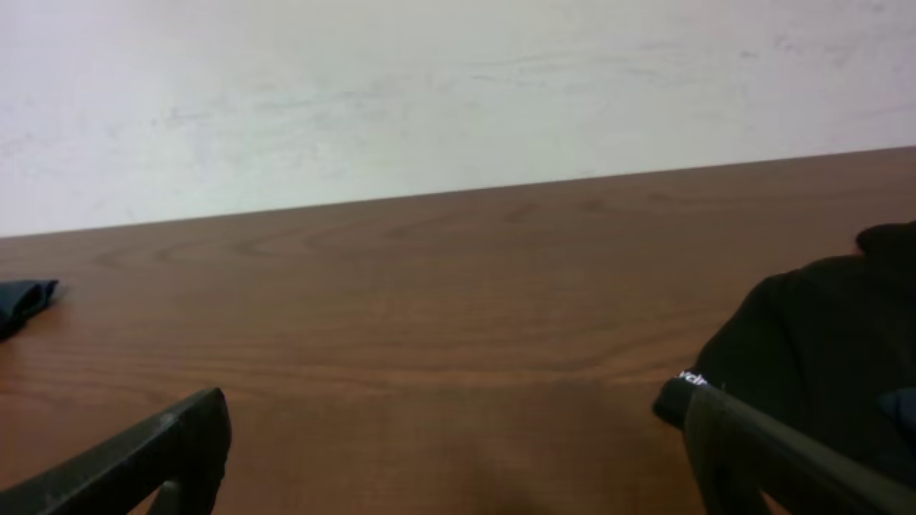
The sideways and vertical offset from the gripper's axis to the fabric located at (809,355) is 21 cm to the right and 10 cm down.
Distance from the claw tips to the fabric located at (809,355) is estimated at 29 cm.
